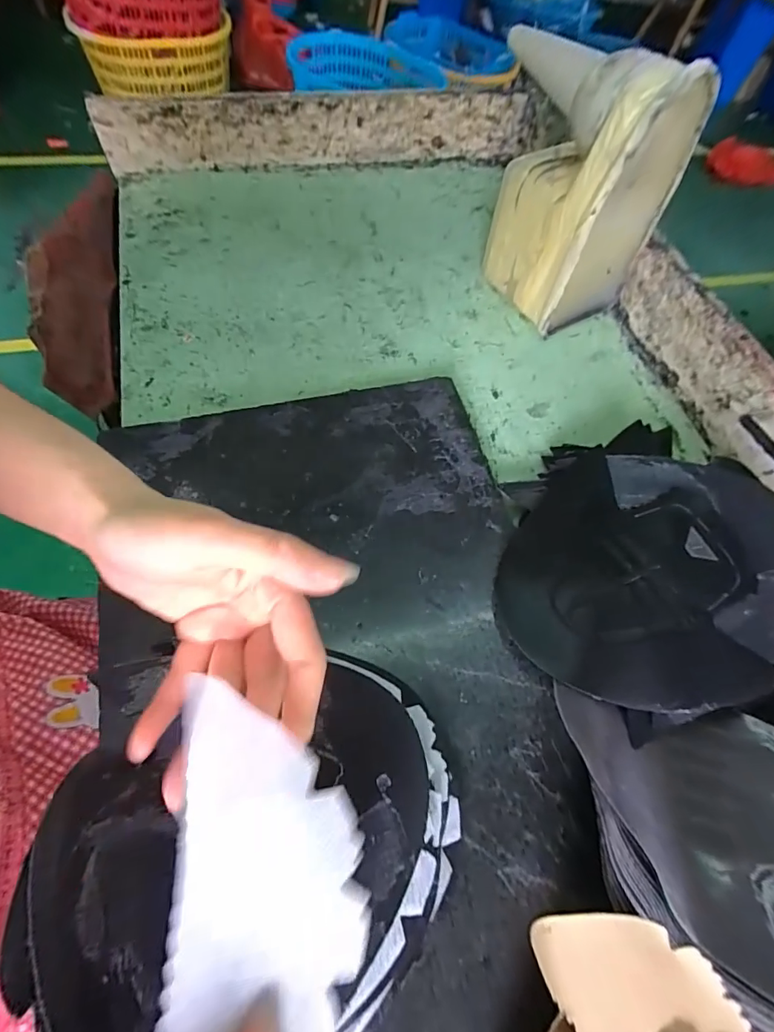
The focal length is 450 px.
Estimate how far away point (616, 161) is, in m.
0.367
